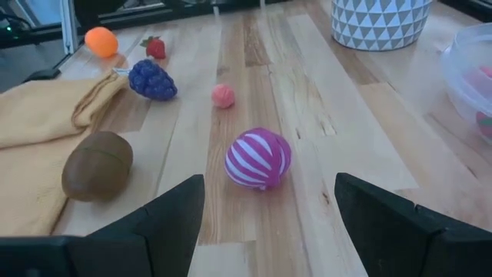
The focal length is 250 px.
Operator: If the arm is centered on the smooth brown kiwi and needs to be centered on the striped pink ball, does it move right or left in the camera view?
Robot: right
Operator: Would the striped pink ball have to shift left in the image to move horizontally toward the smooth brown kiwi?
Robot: yes
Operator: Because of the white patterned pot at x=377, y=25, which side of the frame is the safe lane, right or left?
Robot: left
